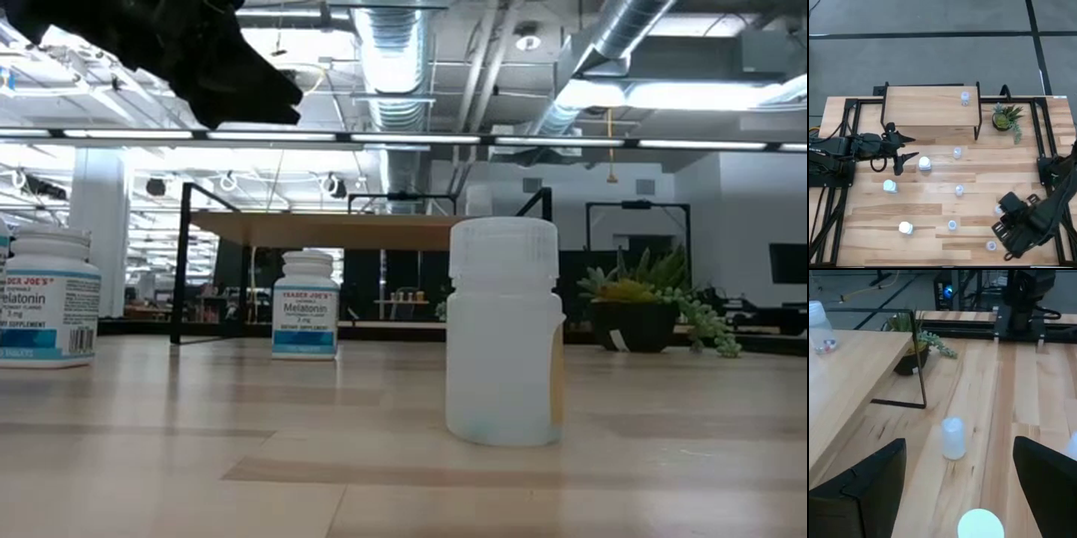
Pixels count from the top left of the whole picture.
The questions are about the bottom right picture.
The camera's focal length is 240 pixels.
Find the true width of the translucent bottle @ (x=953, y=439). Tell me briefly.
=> The width of the translucent bottle @ (x=953, y=439) is 3.5 centimeters.
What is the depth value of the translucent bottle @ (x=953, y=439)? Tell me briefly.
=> Along the camera's viewing axis, the translucent bottle @ (x=953, y=439) is 33.3 centimeters out.
